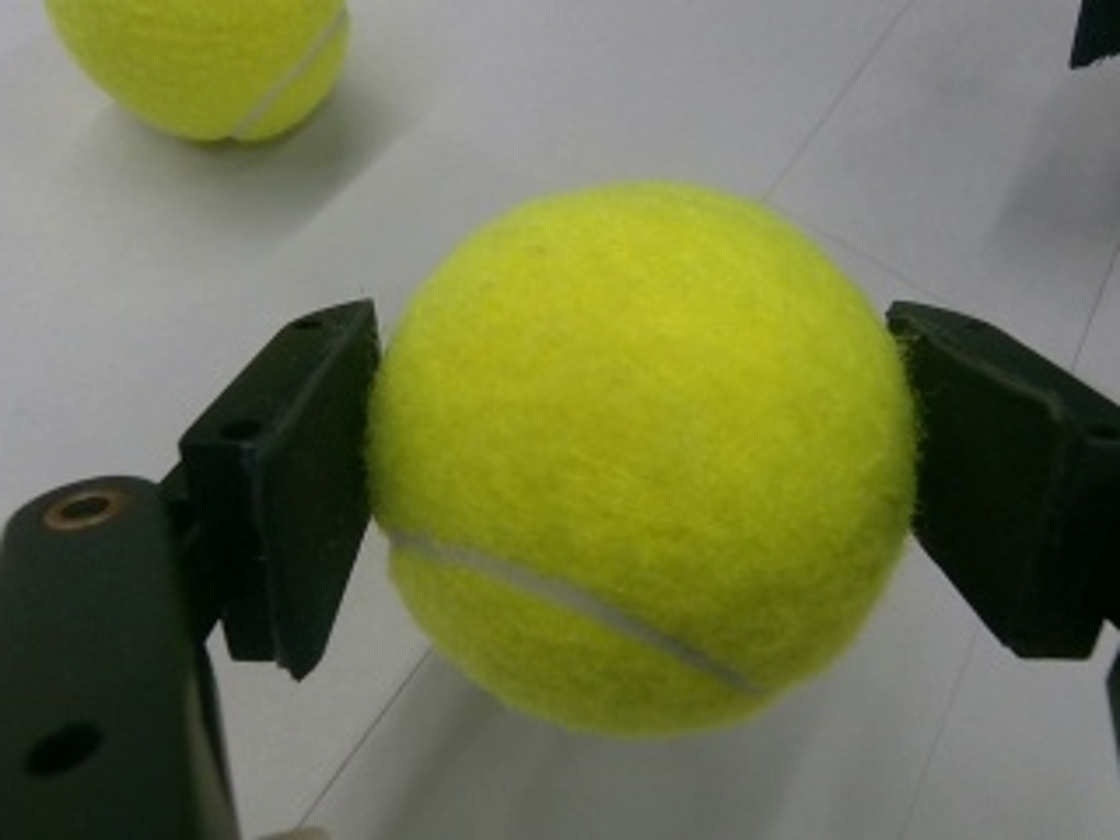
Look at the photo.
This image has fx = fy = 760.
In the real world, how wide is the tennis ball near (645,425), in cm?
6.7 centimetres wide.

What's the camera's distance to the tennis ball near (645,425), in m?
Its depth is about 0.079 metres.

